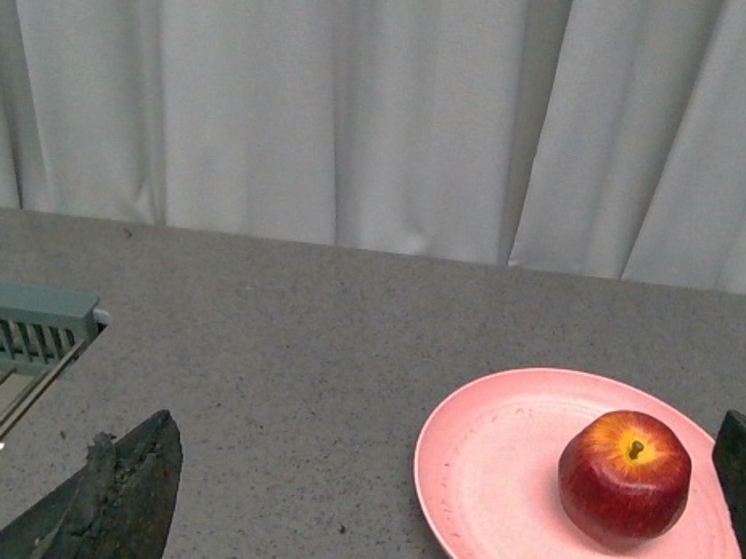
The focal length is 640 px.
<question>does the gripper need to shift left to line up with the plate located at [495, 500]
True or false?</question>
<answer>False.</answer>
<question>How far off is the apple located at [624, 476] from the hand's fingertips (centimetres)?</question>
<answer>About 31.4 cm.</answer>
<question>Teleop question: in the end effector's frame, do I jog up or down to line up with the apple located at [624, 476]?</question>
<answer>Down.</answer>
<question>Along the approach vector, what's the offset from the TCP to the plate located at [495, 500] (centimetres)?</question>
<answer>About 23.8 cm.</answer>
